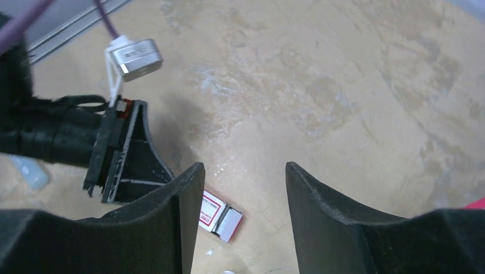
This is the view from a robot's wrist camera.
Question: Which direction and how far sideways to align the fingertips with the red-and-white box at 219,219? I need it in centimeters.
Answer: Estimate: 2.9 centimeters to the left.

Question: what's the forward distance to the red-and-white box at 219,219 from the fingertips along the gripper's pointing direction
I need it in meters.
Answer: Around 0.024 meters to go.

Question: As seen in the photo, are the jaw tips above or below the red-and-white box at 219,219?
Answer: The jaw tips appear above the red-and-white box at 219,219 in the photo.

